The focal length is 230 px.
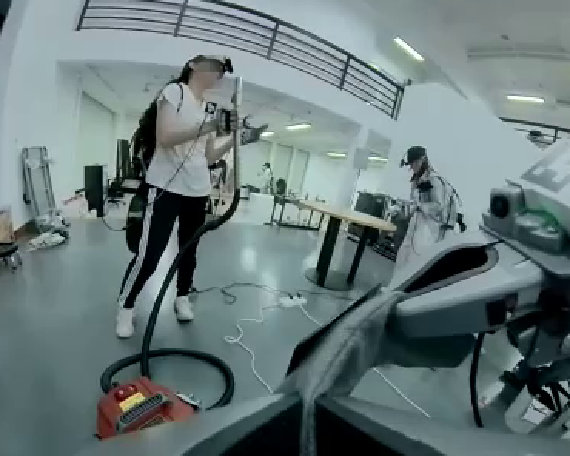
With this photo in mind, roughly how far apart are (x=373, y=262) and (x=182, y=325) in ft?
9.64

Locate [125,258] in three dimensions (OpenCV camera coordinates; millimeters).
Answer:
(-1595, 235, 2101)

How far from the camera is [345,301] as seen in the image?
2003 mm

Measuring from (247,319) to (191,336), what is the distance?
39.8cm

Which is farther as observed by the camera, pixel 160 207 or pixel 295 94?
pixel 295 94

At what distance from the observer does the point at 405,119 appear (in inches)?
193.95

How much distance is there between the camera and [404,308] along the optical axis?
0.12 meters

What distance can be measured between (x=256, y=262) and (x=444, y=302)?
249.6 cm

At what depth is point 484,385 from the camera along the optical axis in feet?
3.53

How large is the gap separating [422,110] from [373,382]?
551.4 centimetres

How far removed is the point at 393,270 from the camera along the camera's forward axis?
3.25 m

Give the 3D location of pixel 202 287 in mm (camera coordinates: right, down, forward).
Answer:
(-679, 463, 1809)

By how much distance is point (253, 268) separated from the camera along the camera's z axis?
93.34 inches

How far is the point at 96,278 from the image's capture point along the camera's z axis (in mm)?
1638

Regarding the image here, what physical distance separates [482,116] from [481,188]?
1.38 metres

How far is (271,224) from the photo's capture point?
4.71 m

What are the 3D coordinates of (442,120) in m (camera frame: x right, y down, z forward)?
(3.059, -2.299, 4.056)

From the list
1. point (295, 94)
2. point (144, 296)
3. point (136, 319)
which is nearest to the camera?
point (136, 319)

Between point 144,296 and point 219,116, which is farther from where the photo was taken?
point 144,296

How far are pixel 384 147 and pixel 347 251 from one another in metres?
3.42

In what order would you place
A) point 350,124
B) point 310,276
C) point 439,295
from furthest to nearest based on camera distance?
point 350,124, point 310,276, point 439,295

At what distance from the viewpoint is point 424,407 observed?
0.88 meters
